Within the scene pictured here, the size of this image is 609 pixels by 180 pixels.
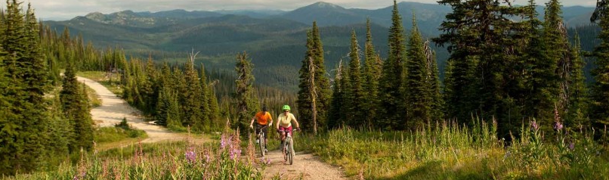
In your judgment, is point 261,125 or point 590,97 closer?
point 261,125

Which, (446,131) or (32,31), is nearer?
(446,131)

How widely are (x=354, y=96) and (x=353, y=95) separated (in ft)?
0.55

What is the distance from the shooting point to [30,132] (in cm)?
3792

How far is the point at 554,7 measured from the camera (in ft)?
118

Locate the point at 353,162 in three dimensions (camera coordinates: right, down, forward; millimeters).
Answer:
(1461, 2169, 14602)

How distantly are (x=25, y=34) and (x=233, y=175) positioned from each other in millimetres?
40979

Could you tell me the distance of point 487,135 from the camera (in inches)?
508

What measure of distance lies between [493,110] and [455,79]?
42.2 ft

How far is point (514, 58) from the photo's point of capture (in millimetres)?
23565

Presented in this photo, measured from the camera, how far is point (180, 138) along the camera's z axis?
69.2 metres

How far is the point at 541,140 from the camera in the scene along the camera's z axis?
30.5 ft

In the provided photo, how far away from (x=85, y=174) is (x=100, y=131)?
6831 cm

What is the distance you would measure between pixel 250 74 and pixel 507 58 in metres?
30.8

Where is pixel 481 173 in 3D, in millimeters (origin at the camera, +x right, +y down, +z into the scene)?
(3380, 1595, 9333)

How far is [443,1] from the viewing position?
25944mm

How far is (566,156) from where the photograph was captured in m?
8.00

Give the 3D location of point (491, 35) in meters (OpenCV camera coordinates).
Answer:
(9.14, -2.64, 23.97)

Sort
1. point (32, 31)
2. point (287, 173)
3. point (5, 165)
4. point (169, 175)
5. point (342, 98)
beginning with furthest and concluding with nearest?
point (342, 98)
point (32, 31)
point (5, 165)
point (287, 173)
point (169, 175)

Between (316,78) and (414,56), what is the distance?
18.7 meters

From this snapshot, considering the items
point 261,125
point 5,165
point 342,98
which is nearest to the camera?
point 261,125

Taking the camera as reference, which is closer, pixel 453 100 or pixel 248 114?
pixel 453 100

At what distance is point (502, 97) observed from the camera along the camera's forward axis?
25.0 metres
